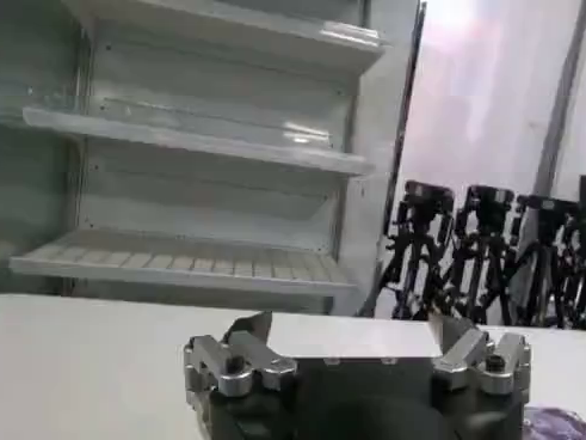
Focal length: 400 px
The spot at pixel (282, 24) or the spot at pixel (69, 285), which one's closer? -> The spot at pixel (282, 24).
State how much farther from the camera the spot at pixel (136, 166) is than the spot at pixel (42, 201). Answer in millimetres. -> 181 mm.
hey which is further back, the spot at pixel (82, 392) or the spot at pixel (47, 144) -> The spot at pixel (47, 144).
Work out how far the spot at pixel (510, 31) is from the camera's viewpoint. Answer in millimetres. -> 1711 mm.
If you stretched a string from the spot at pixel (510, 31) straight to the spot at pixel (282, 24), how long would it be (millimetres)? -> 1258 mm.
